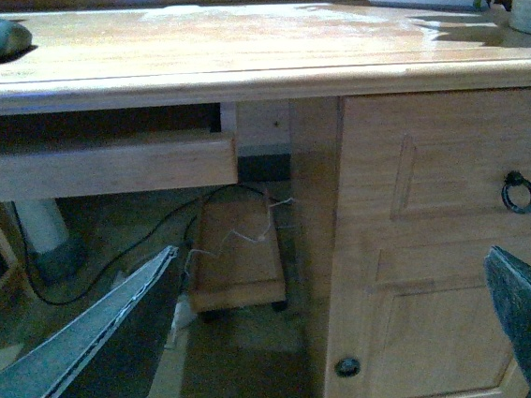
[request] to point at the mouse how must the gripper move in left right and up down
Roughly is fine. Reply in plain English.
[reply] About 29 centimetres left and 1 centimetre up.
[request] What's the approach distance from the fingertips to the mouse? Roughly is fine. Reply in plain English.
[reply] It's 31 centimetres.
